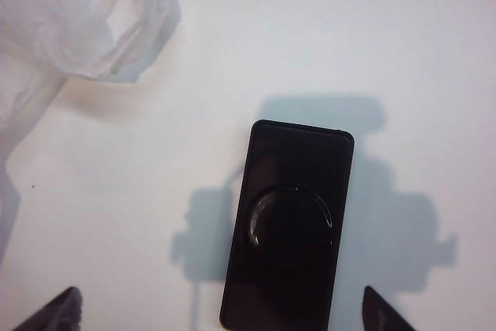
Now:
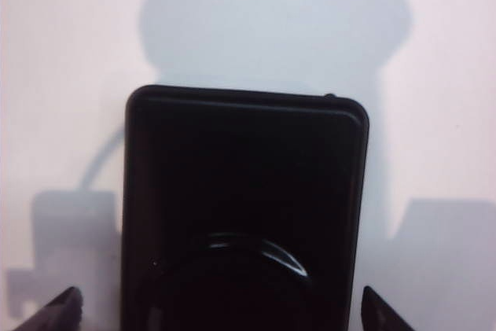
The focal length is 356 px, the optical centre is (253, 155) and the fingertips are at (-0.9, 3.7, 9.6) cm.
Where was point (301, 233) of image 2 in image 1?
[323, 184]
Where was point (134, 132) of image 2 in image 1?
[255, 138]
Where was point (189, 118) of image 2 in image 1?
[278, 133]
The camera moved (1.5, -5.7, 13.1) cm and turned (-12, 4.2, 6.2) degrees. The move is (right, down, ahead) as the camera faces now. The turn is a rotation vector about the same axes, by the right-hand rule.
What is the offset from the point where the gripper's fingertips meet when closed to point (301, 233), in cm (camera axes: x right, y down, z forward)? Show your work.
Match in image 1: (323, 184)
Lens distortion: small
Corrected for the turn = (323, 184) rotated by (12, -4.2, -6.2) degrees = (295, 103)
Shift in y = 103 − 233 = -130 px
Pixels from centre = 103 − 155 = -52 px
Depth = (focal length × move down − pixels from centre × move ahead) ÷ shift = (356 × (-5.7) − (-52) × 13.1) ÷ (-130) = (-2029.2 − (-681.2)) ÷ (-130) = -1348 ÷ (-130) = 10.4 cm
Right of the camera = (x − centre x) × depth ÷ focal length = (301 − 253) × 10.4 ÷ 356 = 1.4 cm
Down from the camera = (y − centre y) × depth ÷ focal length = (233 − 155) × 10.4 ÷ 356 = 2.3 cm
From the fingertips = (right, down, depth) − fingertips = (1.4, 2.3, 10.4) − (-0.9, 3.7, 9.6) = (2.3, -1.4, 0.8) cm
Between the fingers? maybe
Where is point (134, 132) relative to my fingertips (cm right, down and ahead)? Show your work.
Match in image 1: (255, 138)
Lens distortion: small
Corrected for the turn = (255, 138) rotated by (12, -4.2, -6.2) degrees = (222, 63)
Shift in x = 222 − 134 = 88 px
Pixels from centre = 222 − 253 = -31 px
Depth = (focal length × move right − pixels from centre × move ahead) ÷ shift = (356 × 1.5 − (-31) × 13.1) ÷ 88 = (534 − (-406.1)) ÷ 88 = 940.1 ÷ 88 = 10.7 cm
Right of the camera = (x − centre x) × depth ÷ focal length = (134 − 253) × 10.7 ÷ 356 = -3.6 cm
Down from the camera = (y − centre y) × depth ÷ focal length = (132 − 155) × 10.7 ÷ 356 = -0.7 cm
From the fingertips = (right, down, depth) − fingertips = (-3.6, -0.7, 10.7) − (-0.9, 3.7, 9.6) = (-2.7, -4.4, 1.1) cm
Between the fingers? no
